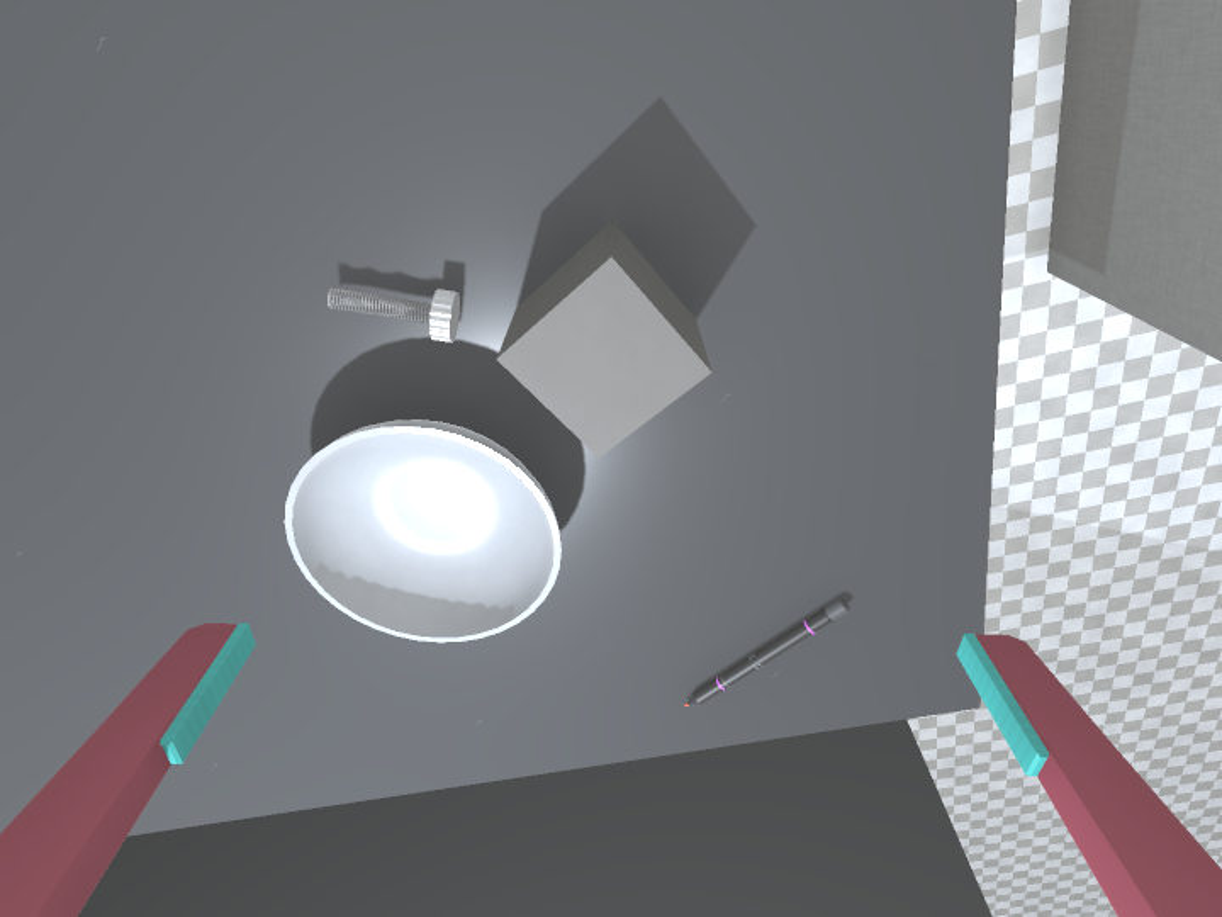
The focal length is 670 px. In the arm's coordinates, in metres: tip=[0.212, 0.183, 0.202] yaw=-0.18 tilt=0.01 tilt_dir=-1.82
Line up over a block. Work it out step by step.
Block: pixel (605, 343)
Going straight down, the gripper lands at: (611, 322)
Gap right in the image ≈ -0.002 m
Gap up in the image ≈ -0.007 m
Image right, in the arm's axes = (cos(yaw), sin(yaw)) = (cos(-0.18), sin(-0.18)) = (0.984, -0.179)
Image up, in the arm's axes = (-sin(yaw), cos(yaw)) = (0.179, 0.984)
Move = gap right × image right + gap up × image up = -0.002 × (0.984, -0.179) + (-0.007) × (0.179, 0.984) = (-0.003, -0.007) m
New position = tip + move = (0.212, 0.183) + (-0.003, -0.007) = (0.209, 0.176) m
Distance to move = √((-0.003)² + (-0.007)²) = 0.008 m
Lined up to begin with (within 0.02 m)? 0.008 < 0.02, so yes
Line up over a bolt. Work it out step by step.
Bolt: pixel (421, 311)
Going straight down, the gripper lands at: (611, 322)
Gap right in the image ≈ -0.071 m
Gap up in the image ≈ -0.010 m
Image right, in the arm's axes = (cos(yaw), sin(yaw)) = (cos(-0.18), sin(-0.18)) = (0.984, -0.179)
Image up, in the arm's axes = (-sin(yaw), cos(yaw)) = (0.179, 0.984)
Move = gap right × image right + gap up × image up = -0.071 × (0.984, -0.179) + (-0.010) × (0.179, 0.984) = (-0.072, 0.003) m
New position = tip + move = (0.212, 0.183) + (-0.072, 0.003) = (0.140, 0.186) m
Distance to move = √((-0.072)² + 0.003²) = 0.072 m
Lined up to begin with (within 0.02 m)? 0.072 ≥ 0.02, so no
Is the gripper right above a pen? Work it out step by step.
Pen: pixel (769, 651)
Going straight down, the gripper lands at: (611, 322)
Gap right in the image ≈ 0.085 m
Gap up in the image ≈ -0.196 m
Image right, in the arm's axes = (cos(yaw), sin(yaw)) = (cos(-0.18), sin(-0.18)) = (0.984, -0.179)
Image up, in the arm's axes = (-sin(yaw), cos(yaw)) = (0.179, 0.984)
Move = gap right × image right + gap up × image up = 0.085 × (0.984, -0.179) + (-0.196) × (0.179, 0.984) = (0.049, -0.208) m
New position = tip + move = (0.212, 0.183) + (0.049, -0.208) = (0.261, -0.025) m
Distance to move = √(0.049² + (-0.208)²) = 0.214 m
Lined up (within 0.02 m)? 0.214 ≥ 0.02, so no
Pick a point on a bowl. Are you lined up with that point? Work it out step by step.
Bowl: pixel (423, 530)
Going straight down, the gripper lands at: (611, 322)
Gap right in the image ≈ -0.088 m
Gap up in the image ≈ -0.121 m
Image right, in the arm's axes = (cos(yaw), sin(yaw)) = (cos(-0.18), sin(-0.18)) = (0.984, -0.179)
Image up, in the arm's axes = (-sin(yaw), cos(yaw)) = (0.179, 0.984)
Move = gap right × image right + gap up × image up = -0.088 × (0.984, -0.179) + (-0.121) × (0.179, 0.984) = (-0.108, -0.103) m
New position = tip + move = (0.212, 0.183) + (-0.108, -0.103) = (0.104, 0.080) m
Distance to move = √((-0.108)² + (-0.103)²) = 0.149 m
Lined up (within 0.02 m)? 0.149 ≥ 0.02, so no
